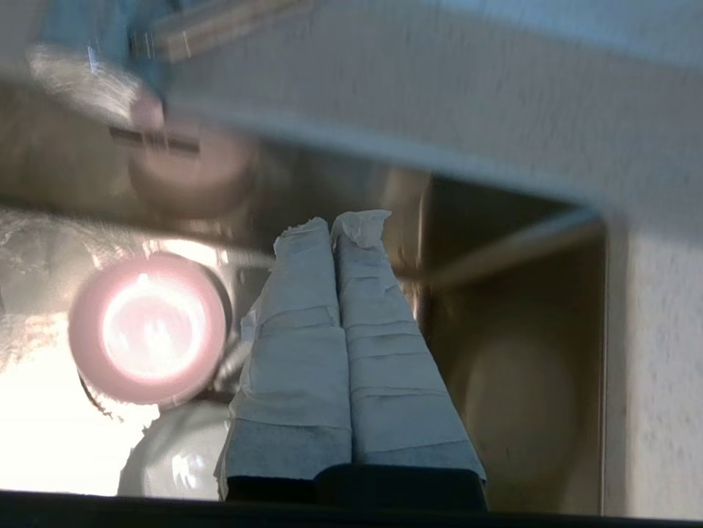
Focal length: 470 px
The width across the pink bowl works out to 132 mm.
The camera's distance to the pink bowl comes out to 408 mm.
